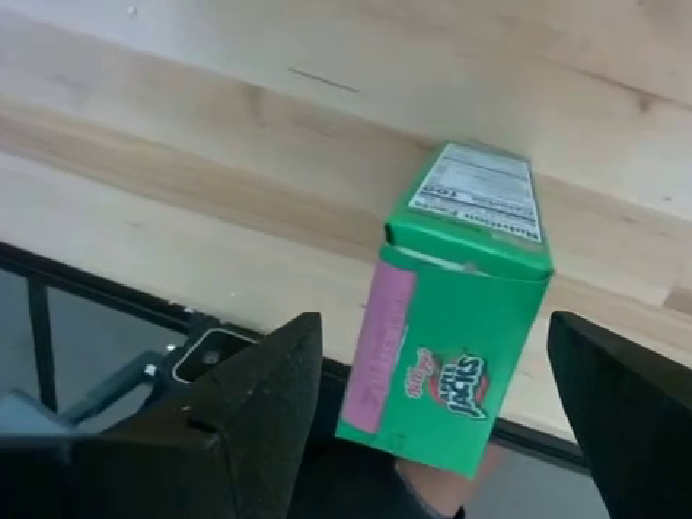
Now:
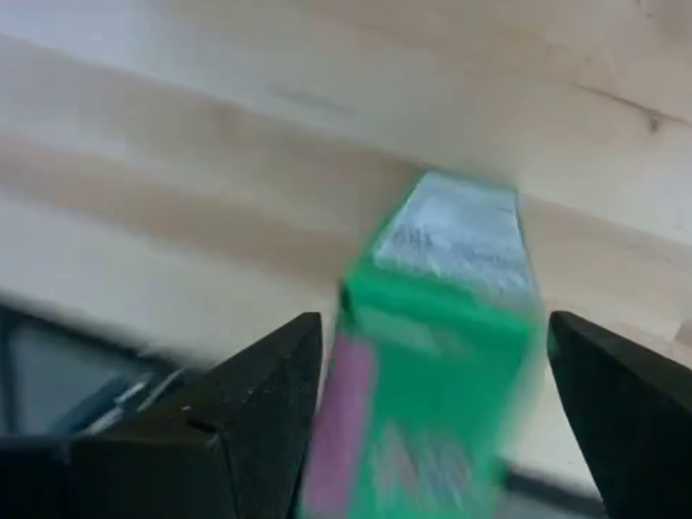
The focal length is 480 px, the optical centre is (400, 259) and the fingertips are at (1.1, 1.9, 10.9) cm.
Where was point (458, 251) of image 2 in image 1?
[481, 206]
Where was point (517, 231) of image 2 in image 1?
[532, 196]
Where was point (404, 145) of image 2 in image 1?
[418, 124]
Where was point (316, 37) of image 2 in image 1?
[333, 24]
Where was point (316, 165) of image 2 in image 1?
[336, 143]
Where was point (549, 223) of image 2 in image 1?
[557, 197]
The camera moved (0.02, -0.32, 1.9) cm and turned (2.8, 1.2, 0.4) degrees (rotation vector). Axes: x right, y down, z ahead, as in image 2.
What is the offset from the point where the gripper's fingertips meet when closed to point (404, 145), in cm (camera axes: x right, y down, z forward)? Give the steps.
Match in image 1: (418, 124)
Lens distortion: small
Corrected for the turn = (418, 124) rotated by (-2.8, -1.2, -0.4) degrees = (407, 149)
Parallax in y = 149 - 145 = 4 px, too small to triangulate
Depth ~ 20.2 cm
Right of the camera = (x - centre x) * depth / focal length = (404 - 400) * 20.2 / 480 = 0.2 cm
Down from the camera = (y - centre y) * depth / focal length = (145 - 259) * 20.2 / 480 = -4.8 cm
Offset = (right, down, depth) - fingertips = (0.2, -4.8, 20.2) - (1.1, 1.9, 10.9) = (-0.9, -6.7, 9.3) cm
Between the fingers? no
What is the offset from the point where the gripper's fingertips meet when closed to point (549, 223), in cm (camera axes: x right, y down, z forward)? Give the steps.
Match in image 1: (557, 197)
Lens distortion: small
Corrected for the turn = (557, 197) rotated by (-2.8, -1.2, -0.4) degrees = (545, 220)
Parallax in x = 545 - 549 = -4 px, too small to triangulate
Depth ~ 20.2 cm
Right of the camera = (x - centre x) * depth / focal length = (549 - 400) * 20.2 / 480 = 6.3 cm
Down from the camera = (y - centre y) * depth / focal length = (223 - 259) * 20.2 / 480 = -1.5 cm
Offset = (right, down, depth) - fingertips = (6.3, -1.5, 20.2) - (1.1, 1.9, 10.9) = (5.2, -3.4, 9.3) cm
Between the fingers? no
